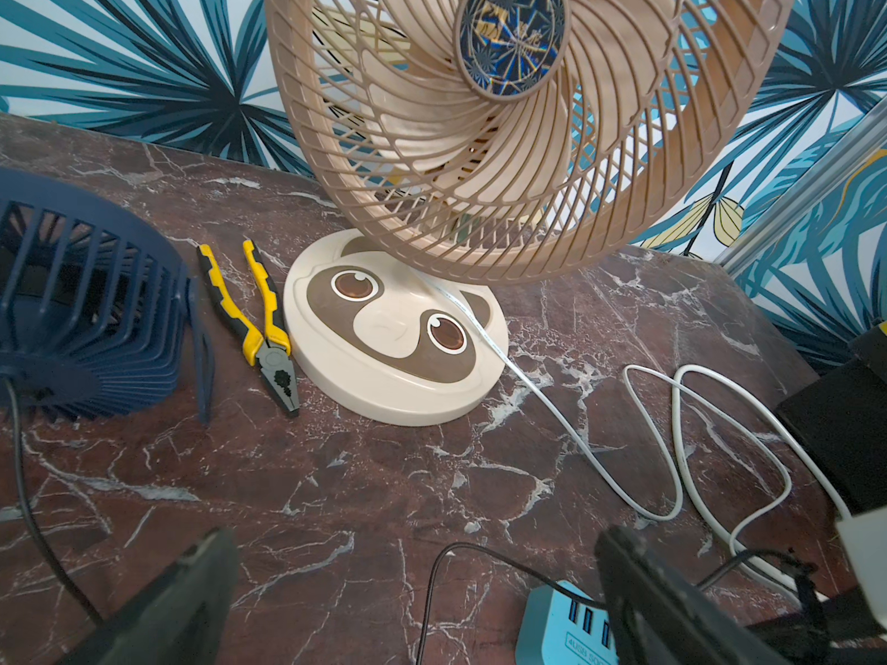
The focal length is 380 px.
Query: In gripper-forward terms, how far away is the small navy desk fan near [25, 285] from the tips? Reply in plain English.
Result: That'd be 8 cm.
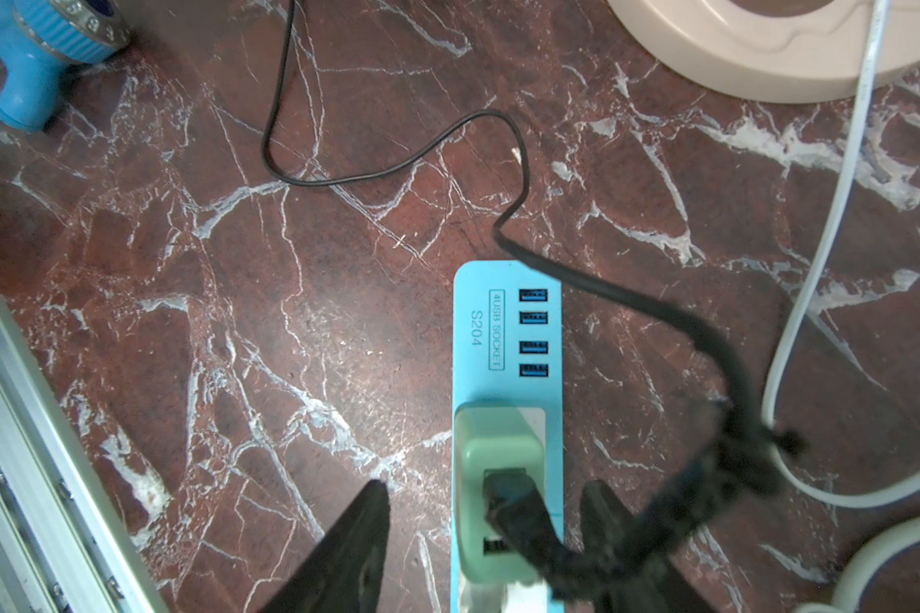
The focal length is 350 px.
Query: In gripper-forward terms, how far away is the light-blue power strip near [506, 329] from the tips? Reply in plain English.
Result: That'd be 7 cm.
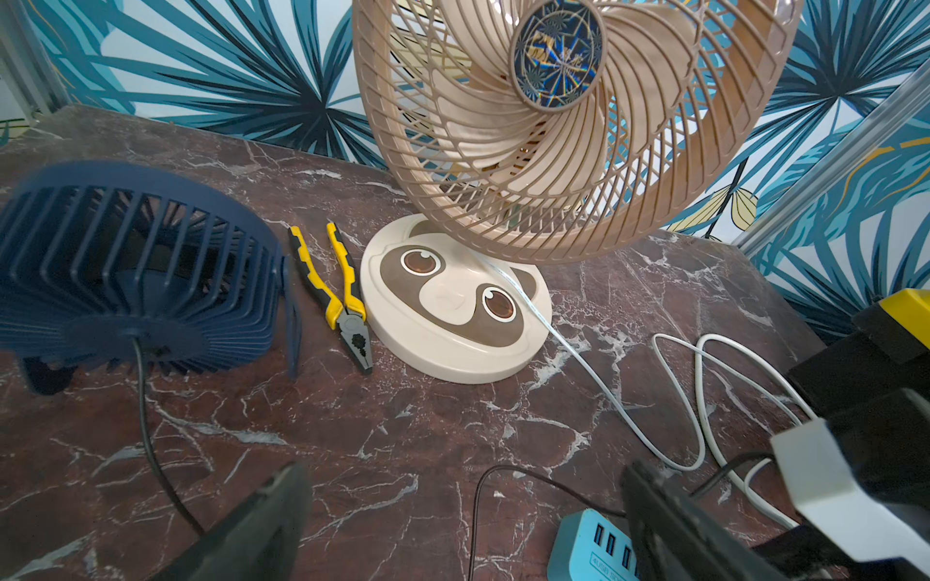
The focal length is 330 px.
Query: In gripper-forward terms, how far away is the small navy desk fan near [135, 266] from the tips? Reply in plain English.
Result: That'd be 9 cm.
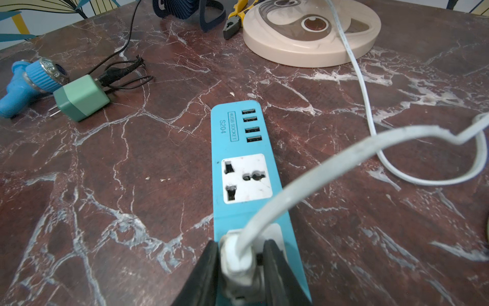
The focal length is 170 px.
Query: In gripper-forward terms, how far away is the light-blue power strip near [245, 148] from the tips? Reply in plain English.
Result: That'd be 6 cm.
